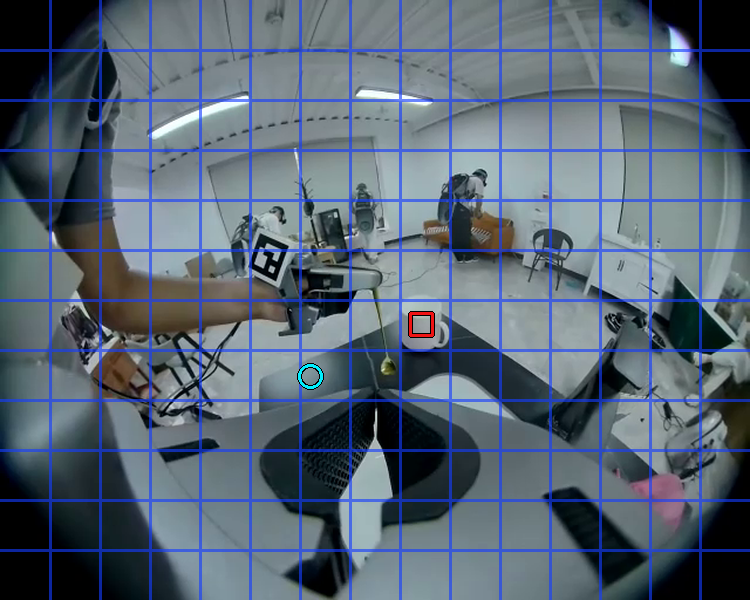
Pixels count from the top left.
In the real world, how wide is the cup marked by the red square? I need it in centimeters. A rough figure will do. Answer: 8
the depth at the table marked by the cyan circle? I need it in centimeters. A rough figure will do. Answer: 34
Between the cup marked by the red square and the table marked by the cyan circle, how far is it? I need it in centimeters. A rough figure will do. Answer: 24
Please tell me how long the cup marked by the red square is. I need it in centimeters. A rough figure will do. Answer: 11
